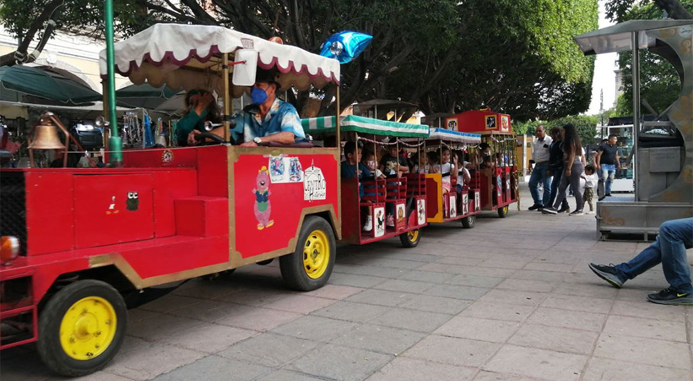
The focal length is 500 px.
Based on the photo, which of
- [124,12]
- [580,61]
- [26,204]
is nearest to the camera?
[26,204]

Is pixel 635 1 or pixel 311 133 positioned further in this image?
pixel 635 1

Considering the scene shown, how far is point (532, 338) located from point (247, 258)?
252 cm

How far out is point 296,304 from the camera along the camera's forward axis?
200 inches

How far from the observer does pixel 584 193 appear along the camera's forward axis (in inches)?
495

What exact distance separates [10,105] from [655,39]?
1092 cm

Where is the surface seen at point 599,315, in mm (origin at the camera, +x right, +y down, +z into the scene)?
(2275, 1130, 4520)

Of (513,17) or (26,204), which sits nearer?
(26,204)

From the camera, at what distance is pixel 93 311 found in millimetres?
3357

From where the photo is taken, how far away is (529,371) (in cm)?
336

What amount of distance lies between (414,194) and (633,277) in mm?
3703

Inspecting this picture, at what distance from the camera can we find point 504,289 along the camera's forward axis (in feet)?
18.0

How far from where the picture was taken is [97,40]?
727 inches

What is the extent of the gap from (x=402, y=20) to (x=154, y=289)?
826 cm

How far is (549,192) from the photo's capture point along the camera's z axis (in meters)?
12.7

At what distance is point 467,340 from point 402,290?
1608 mm

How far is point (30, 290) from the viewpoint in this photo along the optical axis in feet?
9.81

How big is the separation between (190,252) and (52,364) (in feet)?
3.94

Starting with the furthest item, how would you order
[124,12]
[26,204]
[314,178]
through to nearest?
[124,12]
[314,178]
[26,204]

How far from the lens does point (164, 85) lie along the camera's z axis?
6031 mm

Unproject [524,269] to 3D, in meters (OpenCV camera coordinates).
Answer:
(2.28, 1.02, 6.42)

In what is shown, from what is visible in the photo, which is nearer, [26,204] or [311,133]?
[26,204]

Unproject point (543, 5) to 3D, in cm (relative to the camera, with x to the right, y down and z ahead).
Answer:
(516, -486, 1314)
